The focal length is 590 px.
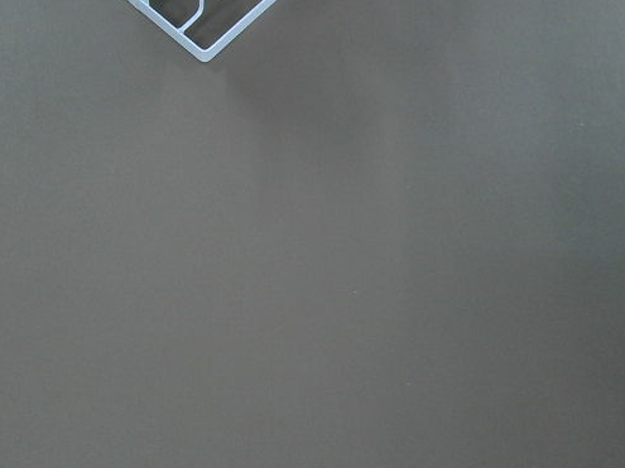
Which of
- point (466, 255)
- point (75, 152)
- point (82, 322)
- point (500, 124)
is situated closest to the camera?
point (82, 322)

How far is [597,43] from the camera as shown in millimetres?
493

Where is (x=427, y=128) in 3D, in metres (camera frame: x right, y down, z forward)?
(0.086, -0.079, 0.441)

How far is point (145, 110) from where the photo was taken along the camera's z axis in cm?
40.3

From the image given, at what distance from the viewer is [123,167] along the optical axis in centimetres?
38.9

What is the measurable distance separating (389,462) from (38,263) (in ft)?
0.83

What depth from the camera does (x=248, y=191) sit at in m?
0.40

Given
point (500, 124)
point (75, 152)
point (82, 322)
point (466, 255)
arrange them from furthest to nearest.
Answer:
point (500, 124), point (466, 255), point (75, 152), point (82, 322)

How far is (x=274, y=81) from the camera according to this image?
1.403 feet

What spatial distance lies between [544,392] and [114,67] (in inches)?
14.60

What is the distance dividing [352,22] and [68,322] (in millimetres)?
300

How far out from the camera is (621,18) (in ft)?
1.66

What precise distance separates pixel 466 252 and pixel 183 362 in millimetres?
208

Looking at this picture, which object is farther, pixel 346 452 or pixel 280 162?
pixel 280 162

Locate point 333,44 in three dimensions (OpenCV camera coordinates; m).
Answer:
(0.016, -0.144, 0.445)

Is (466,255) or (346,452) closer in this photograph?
(346,452)

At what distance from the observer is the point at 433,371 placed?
39.1cm

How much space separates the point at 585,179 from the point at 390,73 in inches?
6.66

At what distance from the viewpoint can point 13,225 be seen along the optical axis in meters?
0.37

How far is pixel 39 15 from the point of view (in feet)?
1.34

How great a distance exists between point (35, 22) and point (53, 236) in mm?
158

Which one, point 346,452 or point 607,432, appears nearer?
point 346,452

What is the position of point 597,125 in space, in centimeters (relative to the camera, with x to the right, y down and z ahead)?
(22.6, -8.6, 47.0)
